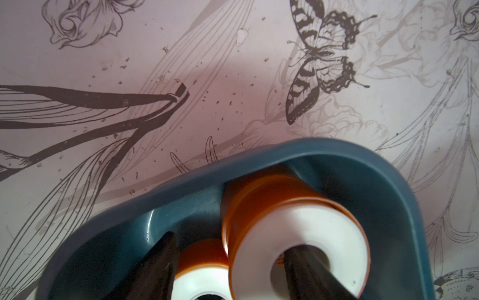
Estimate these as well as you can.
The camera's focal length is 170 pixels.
### In the wrist camera image, does the gripper need to move up or down to point straight at the roll at (202, 269)?
Down

### Compared with the jaws, is the roll at (202, 269) on the left or the right?
Left

